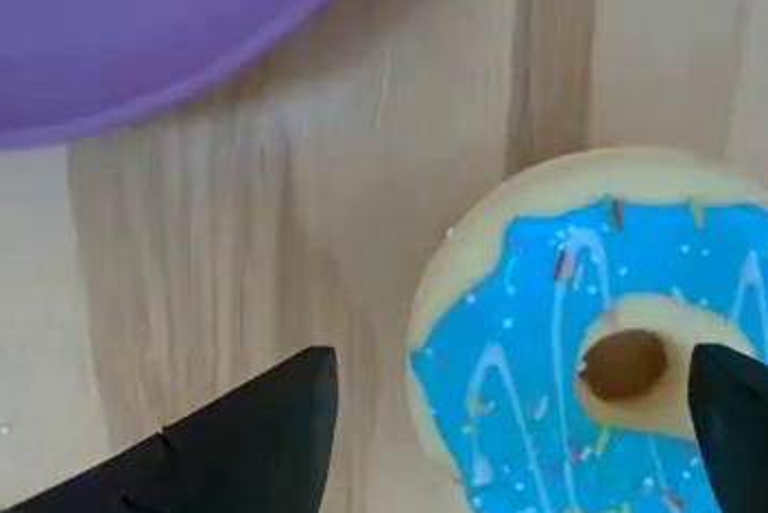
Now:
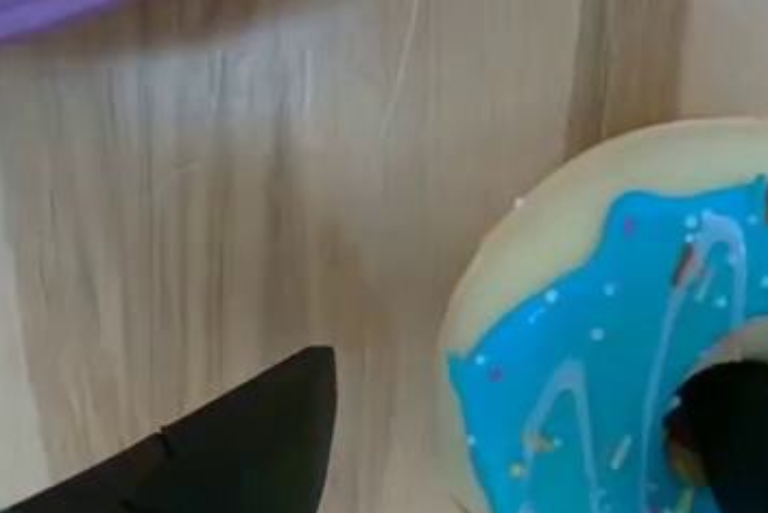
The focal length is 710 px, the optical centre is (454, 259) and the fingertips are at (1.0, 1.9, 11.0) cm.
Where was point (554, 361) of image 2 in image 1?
[480, 345]
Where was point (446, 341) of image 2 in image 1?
[409, 338]
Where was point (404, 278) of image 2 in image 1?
[382, 288]
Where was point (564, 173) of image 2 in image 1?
[483, 204]
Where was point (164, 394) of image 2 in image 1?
[199, 389]
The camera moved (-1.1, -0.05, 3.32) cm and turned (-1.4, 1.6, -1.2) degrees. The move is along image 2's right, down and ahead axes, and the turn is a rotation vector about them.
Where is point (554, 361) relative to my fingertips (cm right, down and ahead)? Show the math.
Match in image 1: (480, 345)
Lens distortion: small
Without the rotation = (480, 345) rotated by (1.4, -1.6, 1.2) degrees = (459, 328)
Shift in x = 459 - 554 = -95 px
Pixels from centre = 459 - 454 = 5 px
Depth = (focal length · move right - pixels from centre · move ahead) / shift = (710 · (-1.1) - 5 · 3.32) / (-95) = (-781 - 16.6) / (-95) = -797.6 / (-95) = 8.4 cm
Right of the camera = (x - centre x) · depth / focal length = (554 - 454) · 8.4 / 710 = 1.2 cm
Down from the camera = (y - centre y) · depth / focal length = (361 - 259) · 8.4 / 710 = 1.2 cm
From the fingertips = (right, down, depth) - fingertips = (1.2, 1.2, 8.4) - (1.0, 1.9, 11.0) = (0.2, -0.7, -2.6) cm
Would the fingertips close on that exact spot? maybe
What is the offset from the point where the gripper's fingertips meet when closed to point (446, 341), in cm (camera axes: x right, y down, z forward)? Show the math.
Match in image 1: (409, 338)
Lens distortion: small
Without the rotation = (409, 338) rotated by (1.4, -1.6, 1.2) degrees = (388, 319)
Shift in x = 388 - 446 = -58 px
Pixels from centre = 388 - 454 = -66 px
Depth = (focal length · move right - pixels from centre · move ahead) / shift = (710 · (-1.1) - (-66) · 3.32) / (-58) = (-781 - (-219.12)) / (-58) = -561.88 / (-58) = 9.7 cm
Right of the camera = (x - centre x) · depth / focal length = (446 - 454) · 9.7 / 710 = -0.1 cm
Down from the camera = (y - centre y) · depth / focal length = (341 - 259) · 9.7 / 710 = 1.1 cm
From the fingertips = (right, down, depth) - fingertips = (-0.1, 1.1, 9.7) - (1.0, 1.9, 11.0) = (-1.1, -0.8, -1.3) cm
Would the fingertips close on that exact spot? maybe
